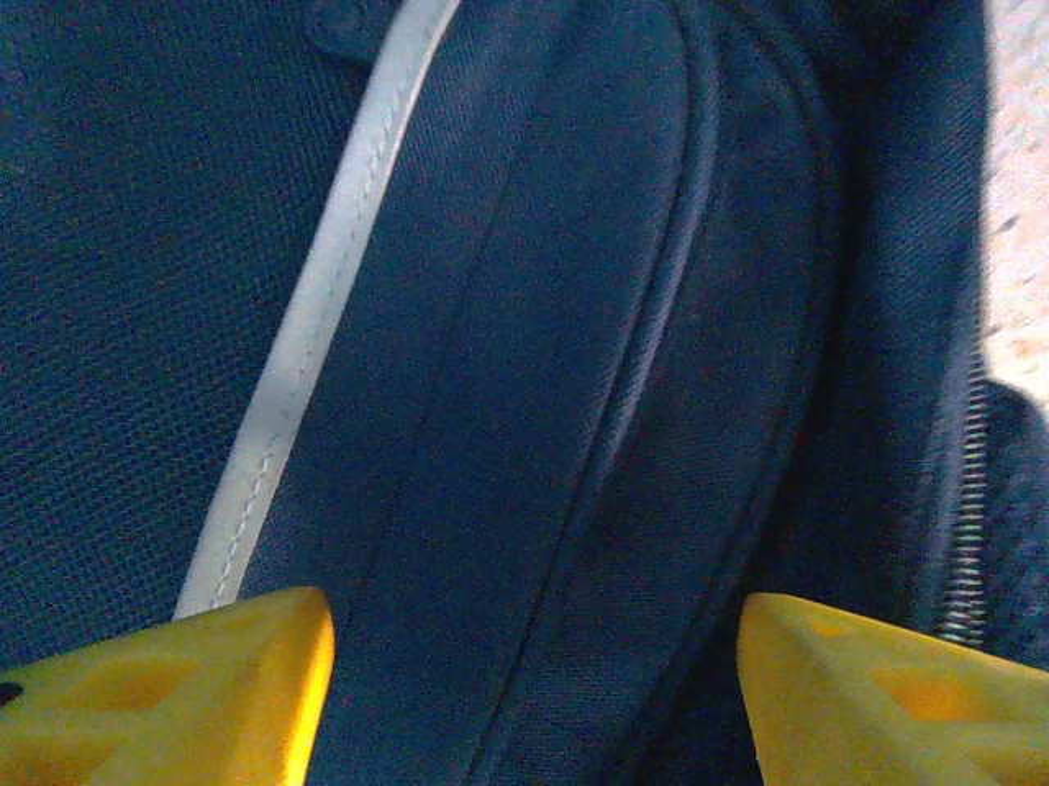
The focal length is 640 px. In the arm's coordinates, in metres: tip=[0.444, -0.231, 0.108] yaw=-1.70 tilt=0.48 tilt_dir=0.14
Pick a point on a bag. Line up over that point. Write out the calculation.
Bag: pixel (590, 328)
Where the gripper would land: (545, 594)
Gap right in the picture: about 0.007 m
Gap up in the picture: about 0.045 m
Picture right, in the arm's axes = (cos(yaw), sin(yaw)) = (cos(-1.70), sin(-1.70)) = (-0.129, -0.992)
Picture up, in the arm's axes = (-sin(yaw), cos(yaw)) = (0.992, -0.129)
Move = gap right * picture right + gap up * picture up = 0.007 * (-0.129, -0.992) + 0.045 * (0.992, -0.129) = (0.044, -0.013) m
Goal = tip + move = (0.444, -0.231) + (0.044, -0.013) = (0.488, -0.244) m
Length of the move = sqrt(0.044^2 + (-0.013)^2) = 0.046 m
Lined up already (within 0.02 m)? 0.046 >= 0.02, so no
